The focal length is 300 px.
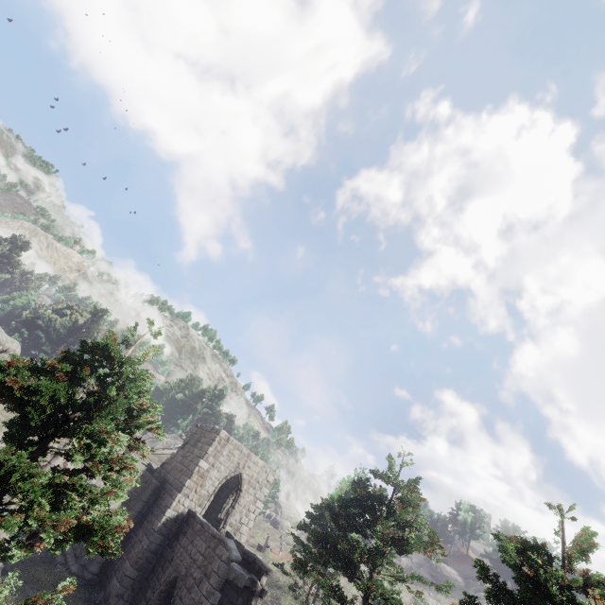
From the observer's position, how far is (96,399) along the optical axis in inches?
293

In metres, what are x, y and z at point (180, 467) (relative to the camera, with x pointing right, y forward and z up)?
(-8.28, 20.47, -11.16)

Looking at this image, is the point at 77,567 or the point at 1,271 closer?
the point at 77,567

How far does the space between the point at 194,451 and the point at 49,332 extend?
3043 centimetres

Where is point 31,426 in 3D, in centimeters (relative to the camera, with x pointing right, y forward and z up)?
(-671, 750, -308)

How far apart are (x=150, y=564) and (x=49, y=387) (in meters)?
15.9

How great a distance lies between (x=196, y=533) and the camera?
16375 millimetres

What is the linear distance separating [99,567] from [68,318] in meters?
32.2

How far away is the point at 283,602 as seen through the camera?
961 inches

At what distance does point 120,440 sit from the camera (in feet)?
24.7

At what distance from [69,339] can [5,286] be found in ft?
107

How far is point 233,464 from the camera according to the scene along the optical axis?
2062cm

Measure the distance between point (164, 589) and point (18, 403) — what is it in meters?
14.1

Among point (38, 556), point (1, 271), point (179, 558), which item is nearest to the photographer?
point (179, 558)

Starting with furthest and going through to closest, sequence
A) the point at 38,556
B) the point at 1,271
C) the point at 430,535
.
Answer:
the point at 1,271 → the point at 38,556 → the point at 430,535

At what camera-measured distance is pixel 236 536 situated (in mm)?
19812

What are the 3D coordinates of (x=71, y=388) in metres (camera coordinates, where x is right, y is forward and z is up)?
(-6.54, 8.56, -2.45)

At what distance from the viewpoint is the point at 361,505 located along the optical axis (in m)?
15.5

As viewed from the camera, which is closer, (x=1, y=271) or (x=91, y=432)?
(x=91, y=432)

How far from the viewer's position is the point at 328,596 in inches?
508

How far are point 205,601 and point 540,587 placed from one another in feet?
42.8

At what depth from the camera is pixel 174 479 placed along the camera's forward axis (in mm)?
19766

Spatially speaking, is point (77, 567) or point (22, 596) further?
point (77, 567)
